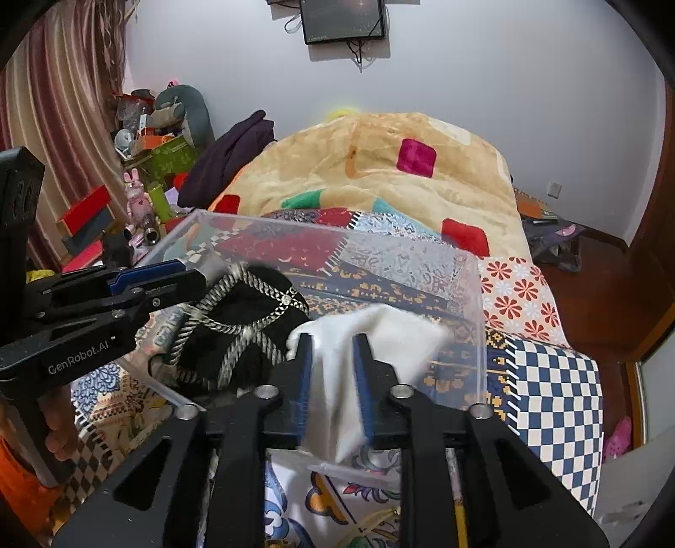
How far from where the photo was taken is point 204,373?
0.162m

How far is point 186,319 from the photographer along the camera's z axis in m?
0.183

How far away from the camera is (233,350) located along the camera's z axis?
16.7 cm

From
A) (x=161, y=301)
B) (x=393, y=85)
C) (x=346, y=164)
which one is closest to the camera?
(x=161, y=301)

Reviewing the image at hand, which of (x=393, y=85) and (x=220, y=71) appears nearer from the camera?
(x=393, y=85)

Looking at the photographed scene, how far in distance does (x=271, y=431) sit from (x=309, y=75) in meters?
1.506

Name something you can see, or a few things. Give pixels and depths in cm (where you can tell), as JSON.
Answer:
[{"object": "white soft cloth", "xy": [380, 333], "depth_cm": 13.4}, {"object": "clear plastic bin", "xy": [475, 321]}, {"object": "bag", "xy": [553, 240], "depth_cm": 86.0}]

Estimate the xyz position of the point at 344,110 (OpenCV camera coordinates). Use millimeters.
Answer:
(75, -900, 1180)

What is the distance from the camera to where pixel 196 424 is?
0.198ft

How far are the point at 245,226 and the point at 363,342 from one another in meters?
0.160

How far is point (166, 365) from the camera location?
0.162m

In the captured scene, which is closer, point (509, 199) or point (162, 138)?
point (509, 199)

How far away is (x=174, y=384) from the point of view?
0.163 meters

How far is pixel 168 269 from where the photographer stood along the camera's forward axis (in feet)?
0.514

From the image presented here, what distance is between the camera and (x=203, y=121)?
1.290 m

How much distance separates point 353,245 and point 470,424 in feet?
0.544

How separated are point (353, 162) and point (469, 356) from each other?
0.516 metres

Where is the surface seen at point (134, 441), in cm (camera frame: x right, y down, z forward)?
(-16.1, 13.3, 13.7)
